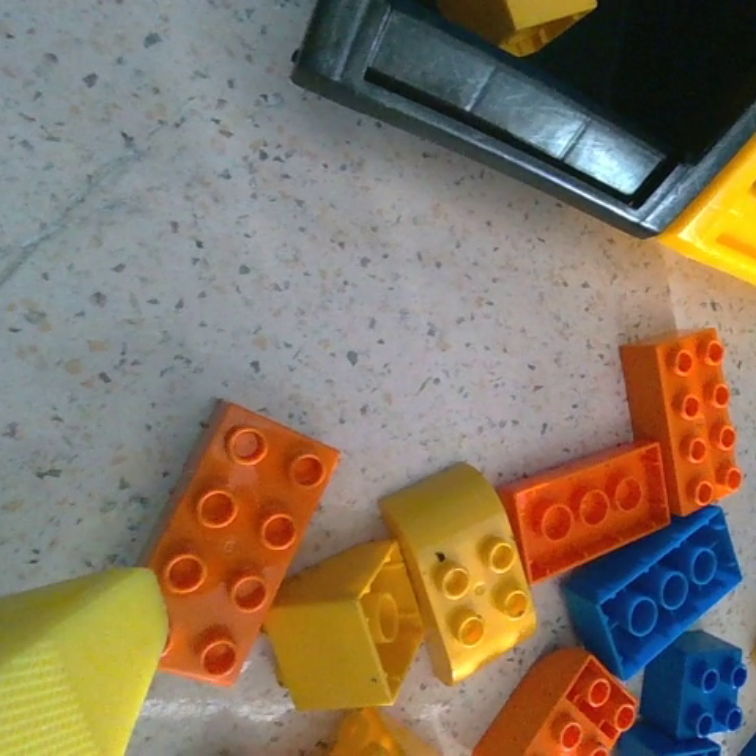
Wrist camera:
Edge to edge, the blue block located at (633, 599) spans thirty-six millimetres.
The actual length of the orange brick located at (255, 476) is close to sixty-three millimetres.
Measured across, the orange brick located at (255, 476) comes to thirty-two millimetres.
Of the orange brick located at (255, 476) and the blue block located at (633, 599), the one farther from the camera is the blue block.
